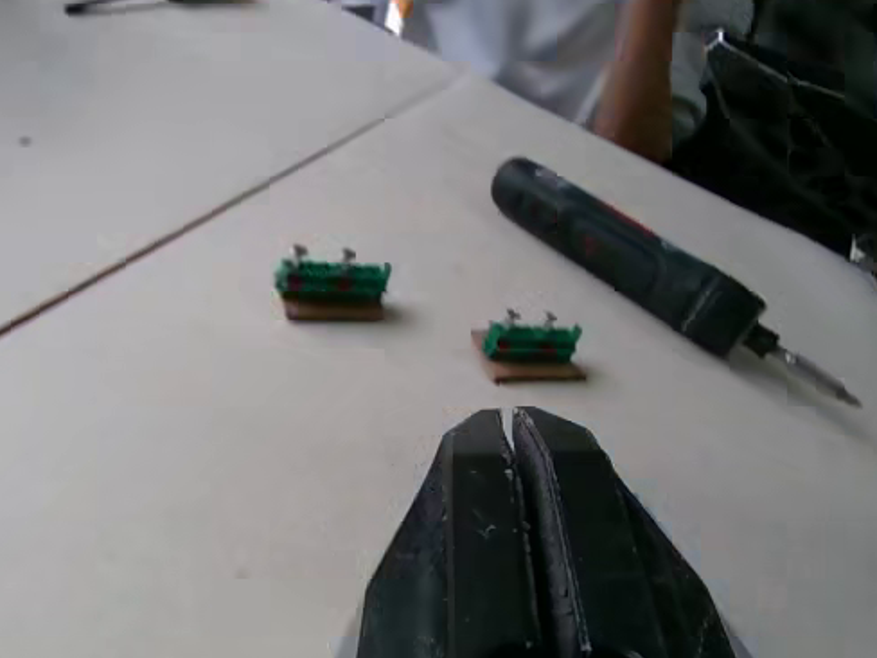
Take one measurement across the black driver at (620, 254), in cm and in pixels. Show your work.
Actual size ~ 23.2 cm
Edge pixels: (493, 178), (855, 395)
Size in pixels = sqrt((855 - 493)**2 + (395 - 178)**2) = 422 px
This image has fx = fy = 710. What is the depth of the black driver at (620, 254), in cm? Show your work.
Distance = focal length * actual size / size in pixels = 710 * 23.2 / 422 = 39.0 cm
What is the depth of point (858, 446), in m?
0.366
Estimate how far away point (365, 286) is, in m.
0.302
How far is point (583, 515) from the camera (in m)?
0.069
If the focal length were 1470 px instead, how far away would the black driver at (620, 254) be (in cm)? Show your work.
Distance = focal length * actual size / size in pixels = 1470 * 23.2 / 422 = 80.8 cm
